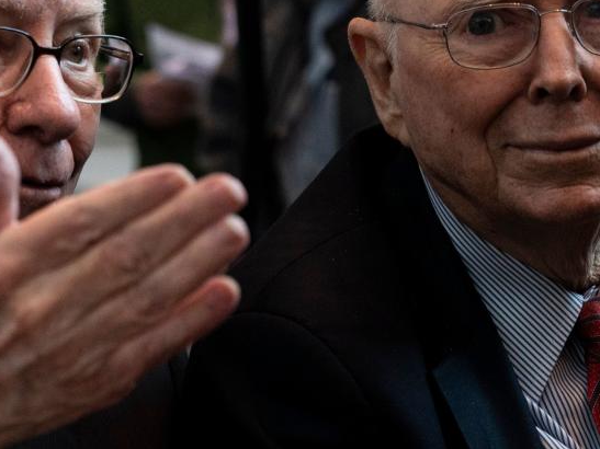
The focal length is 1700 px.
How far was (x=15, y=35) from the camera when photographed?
2.01 metres

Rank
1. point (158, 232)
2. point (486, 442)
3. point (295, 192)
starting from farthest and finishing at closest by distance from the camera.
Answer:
point (295, 192) → point (486, 442) → point (158, 232)

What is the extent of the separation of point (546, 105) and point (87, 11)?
0.58 m

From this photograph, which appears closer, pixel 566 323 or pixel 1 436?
pixel 1 436

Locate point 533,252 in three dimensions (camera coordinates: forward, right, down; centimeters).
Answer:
(218, 30, 4)

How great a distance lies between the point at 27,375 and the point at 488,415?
2.34ft

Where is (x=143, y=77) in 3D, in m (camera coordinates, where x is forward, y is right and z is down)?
(4.54, -0.42, -0.40)

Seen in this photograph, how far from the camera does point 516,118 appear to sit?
2086 millimetres

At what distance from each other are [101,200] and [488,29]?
32.4 inches

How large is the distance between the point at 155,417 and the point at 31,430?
2.00ft

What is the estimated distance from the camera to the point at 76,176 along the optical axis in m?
2.10

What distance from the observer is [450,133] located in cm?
212

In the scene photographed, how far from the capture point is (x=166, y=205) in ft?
4.63

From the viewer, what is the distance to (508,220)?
2150mm

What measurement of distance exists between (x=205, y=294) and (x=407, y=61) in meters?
0.75

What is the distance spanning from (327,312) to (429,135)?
0.28 metres

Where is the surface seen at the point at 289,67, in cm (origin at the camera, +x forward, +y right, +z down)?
(403, -3, -37)

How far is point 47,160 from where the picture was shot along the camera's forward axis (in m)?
2.01

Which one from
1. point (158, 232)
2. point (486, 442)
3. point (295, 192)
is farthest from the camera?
point (295, 192)

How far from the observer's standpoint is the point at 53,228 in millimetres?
1403

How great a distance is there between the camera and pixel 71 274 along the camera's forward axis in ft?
4.66

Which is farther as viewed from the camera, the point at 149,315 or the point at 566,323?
the point at 566,323

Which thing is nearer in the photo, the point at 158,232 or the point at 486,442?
the point at 158,232
